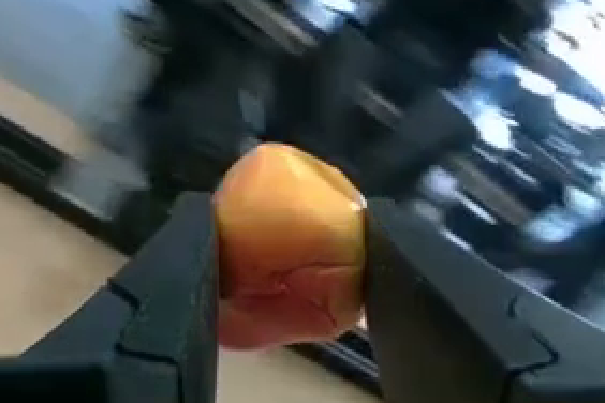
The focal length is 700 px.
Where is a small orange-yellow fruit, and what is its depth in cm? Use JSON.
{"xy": [288, 202], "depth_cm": 10.3}
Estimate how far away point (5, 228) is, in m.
0.580
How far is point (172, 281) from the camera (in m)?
0.076
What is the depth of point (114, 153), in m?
0.743
